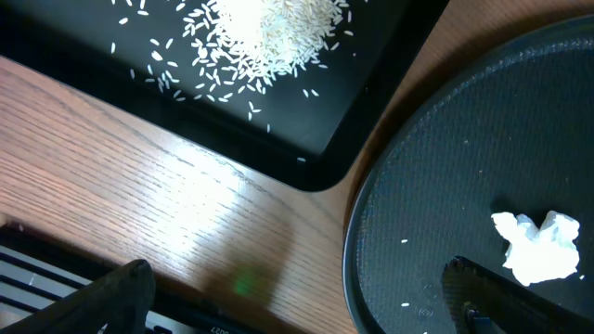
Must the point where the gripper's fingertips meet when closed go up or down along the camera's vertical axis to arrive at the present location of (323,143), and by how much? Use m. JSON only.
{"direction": "up", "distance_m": 0.052}

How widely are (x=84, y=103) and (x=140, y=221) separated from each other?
9.8 cm

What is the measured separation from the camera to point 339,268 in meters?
0.273

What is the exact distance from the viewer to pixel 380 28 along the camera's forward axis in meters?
0.206

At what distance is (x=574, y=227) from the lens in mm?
251

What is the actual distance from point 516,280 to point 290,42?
299 millimetres

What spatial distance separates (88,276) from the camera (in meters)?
0.241

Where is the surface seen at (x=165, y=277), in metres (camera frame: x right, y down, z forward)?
(-0.118, 0.097, 0.264)

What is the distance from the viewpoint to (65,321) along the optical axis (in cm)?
6.1

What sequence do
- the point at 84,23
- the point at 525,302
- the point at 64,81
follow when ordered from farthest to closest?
the point at 84,23 > the point at 64,81 > the point at 525,302

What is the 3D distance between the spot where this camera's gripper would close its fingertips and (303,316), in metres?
0.222

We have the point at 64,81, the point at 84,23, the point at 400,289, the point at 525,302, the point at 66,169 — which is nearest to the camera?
the point at 525,302

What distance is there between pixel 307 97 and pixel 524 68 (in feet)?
0.533

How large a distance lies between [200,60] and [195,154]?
0.069 m

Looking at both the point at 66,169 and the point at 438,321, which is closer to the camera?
the point at 66,169

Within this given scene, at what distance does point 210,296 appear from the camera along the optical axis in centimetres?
27.3

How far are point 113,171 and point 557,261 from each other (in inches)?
14.43

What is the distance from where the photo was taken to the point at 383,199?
0.811 ft

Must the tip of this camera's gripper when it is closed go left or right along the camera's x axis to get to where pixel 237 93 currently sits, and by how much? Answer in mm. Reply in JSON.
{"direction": "left", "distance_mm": 43}

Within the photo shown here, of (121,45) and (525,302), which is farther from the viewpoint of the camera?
(121,45)

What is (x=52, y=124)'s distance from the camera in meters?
0.216

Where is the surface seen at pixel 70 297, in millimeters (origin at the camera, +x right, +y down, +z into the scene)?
(-52, 29, 67)

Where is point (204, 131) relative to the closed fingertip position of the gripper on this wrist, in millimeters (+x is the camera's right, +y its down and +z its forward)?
(-64, -58, 111)

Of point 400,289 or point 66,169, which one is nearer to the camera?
point 66,169

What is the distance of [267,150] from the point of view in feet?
0.739

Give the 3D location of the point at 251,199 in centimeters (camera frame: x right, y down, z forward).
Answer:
(-3.8, 2.6, 24.5)

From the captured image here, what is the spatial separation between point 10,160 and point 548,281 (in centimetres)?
47.6
